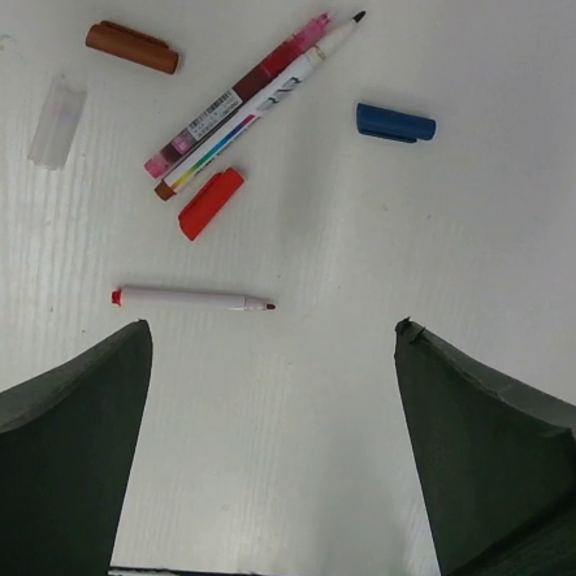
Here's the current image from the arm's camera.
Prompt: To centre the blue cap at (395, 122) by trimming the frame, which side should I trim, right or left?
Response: Left

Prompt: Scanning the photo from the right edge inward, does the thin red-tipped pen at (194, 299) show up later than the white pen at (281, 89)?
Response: Yes

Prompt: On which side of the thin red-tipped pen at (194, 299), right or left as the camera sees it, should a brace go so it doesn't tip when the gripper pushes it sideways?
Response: Left

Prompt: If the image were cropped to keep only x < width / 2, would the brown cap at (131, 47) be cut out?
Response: No

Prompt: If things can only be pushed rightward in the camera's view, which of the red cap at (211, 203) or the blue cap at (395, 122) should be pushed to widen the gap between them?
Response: The blue cap

